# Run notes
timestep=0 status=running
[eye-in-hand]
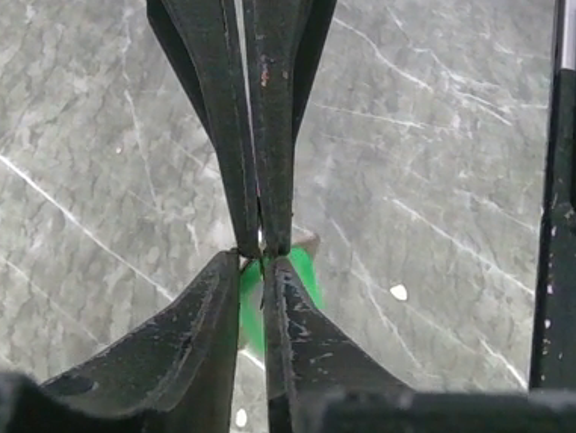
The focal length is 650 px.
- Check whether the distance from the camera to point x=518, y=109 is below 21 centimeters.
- no
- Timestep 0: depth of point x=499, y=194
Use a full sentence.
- Seen from the camera, point x=499, y=194 lies at a depth of 39.2 centimeters.
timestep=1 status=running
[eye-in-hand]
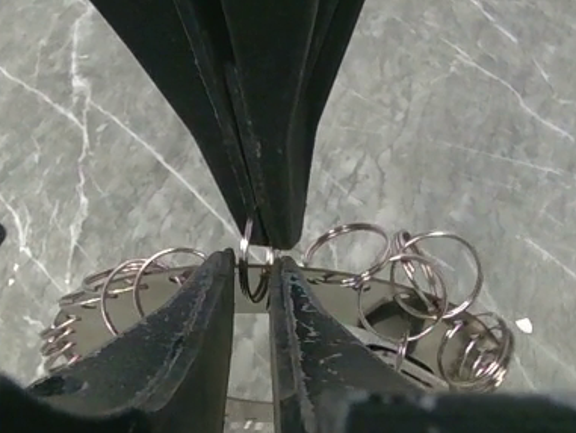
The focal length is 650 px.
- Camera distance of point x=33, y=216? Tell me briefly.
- The distance from the camera to point x=33, y=216 is 42.9 centimeters.
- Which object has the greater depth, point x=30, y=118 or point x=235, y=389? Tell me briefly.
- For point x=30, y=118 versus point x=235, y=389, the deeper object is point x=30, y=118.
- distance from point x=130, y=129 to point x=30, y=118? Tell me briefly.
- The straight-line distance between point x=130, y=129 and point x=30, y=118 is 8.0 centimeters.
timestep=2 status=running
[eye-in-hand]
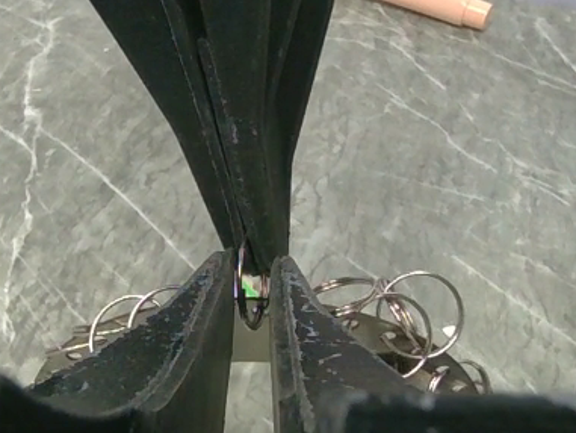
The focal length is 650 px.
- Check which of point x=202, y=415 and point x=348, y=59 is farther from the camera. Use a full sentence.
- Depth comparison of point x=202, y=415 and point x=348, y=59: the farther is point x=348, y=59.
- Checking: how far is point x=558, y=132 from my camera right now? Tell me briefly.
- The camera's distance to point x=558, y=132 comes out to 51.5 centimeters.
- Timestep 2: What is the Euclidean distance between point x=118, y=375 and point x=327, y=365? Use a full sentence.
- The segment joining point x=118, y=375 and point x=327, y=365 has a length of 2.6 centimeters.
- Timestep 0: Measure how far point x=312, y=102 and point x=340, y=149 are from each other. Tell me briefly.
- From point x=312, y=102 to point x=340, y=149 it is 4.0 centimeters.
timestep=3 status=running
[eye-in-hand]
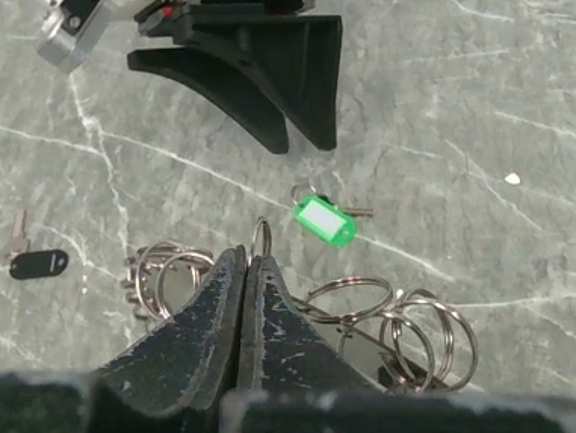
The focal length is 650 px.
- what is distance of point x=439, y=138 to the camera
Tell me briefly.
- The camera sees point x=439, y=138 at a depth of 45.5 centimeters.
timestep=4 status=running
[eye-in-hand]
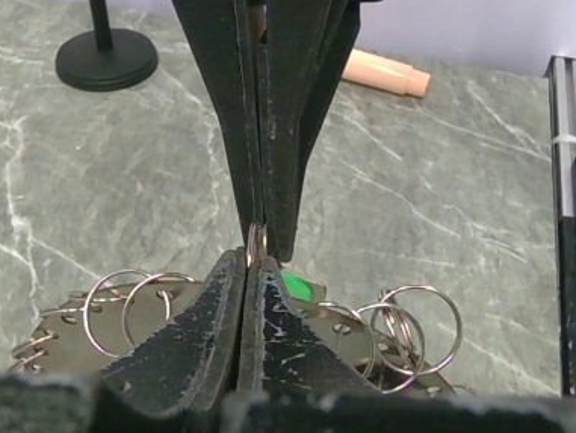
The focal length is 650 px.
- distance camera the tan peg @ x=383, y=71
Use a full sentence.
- Along the camera's viewing axis, the tan peg @ x=383, y=71 is 68.1 centimeters out.
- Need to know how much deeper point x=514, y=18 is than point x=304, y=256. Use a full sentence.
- From the camera, point x=514, y=18 is more distant than point x=304, y=256 by 20.9 centimeters.
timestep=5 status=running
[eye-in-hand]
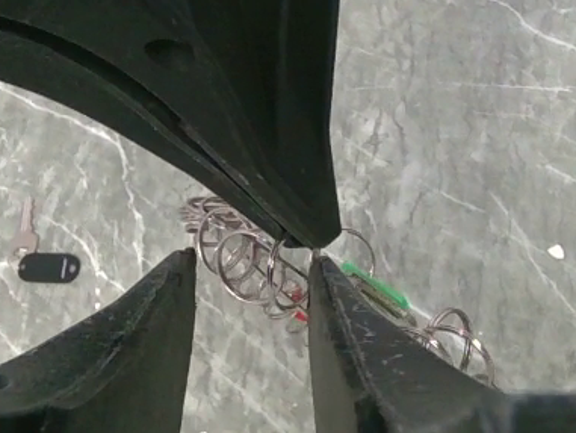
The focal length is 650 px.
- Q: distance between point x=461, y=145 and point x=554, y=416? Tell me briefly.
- The distance from point x=461, y=145 to point x=554, y=416 is 42.6 centimeters.
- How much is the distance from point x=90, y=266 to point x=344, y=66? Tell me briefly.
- The Euclidean distance from point x=90, y=266 to point x=344, y=66 measures 24.0 centimeters.
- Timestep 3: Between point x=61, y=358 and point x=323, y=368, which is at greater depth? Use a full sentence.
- Of point x=61, y=358 and point x=323, y=368, the more remote from the camera is point x=61, y=358.
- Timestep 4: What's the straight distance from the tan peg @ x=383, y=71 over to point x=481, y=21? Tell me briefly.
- Straight-line distance, the tan peg @ x=383, y=71 to point x=481, y=21: 15.6 centimeters.
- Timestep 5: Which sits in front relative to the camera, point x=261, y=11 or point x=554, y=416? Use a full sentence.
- Comparing point x=261, y=11 with point x=554, y=416, the nearer to the camera is point x=554, y=416.
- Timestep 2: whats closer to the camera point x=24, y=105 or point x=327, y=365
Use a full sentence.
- Between point x=24, y=105 and point x=327, y=365, the one that comes first in depth is point x=327, y=365.
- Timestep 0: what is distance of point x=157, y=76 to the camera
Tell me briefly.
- The camera is separated from point x=157, y=76 by 41.7 centimeters.
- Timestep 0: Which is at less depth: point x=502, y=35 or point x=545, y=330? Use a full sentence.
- Looking at point x=502, y=35 and point x=545, y=330, the camera sits closer to point x=545, y=330.
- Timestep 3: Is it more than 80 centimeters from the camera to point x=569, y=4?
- no
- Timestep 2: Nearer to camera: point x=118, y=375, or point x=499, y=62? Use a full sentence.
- Weighing point x=118, y=375 against point x=499, y=62 for camera distance, the nearer is point x=118, y=375.
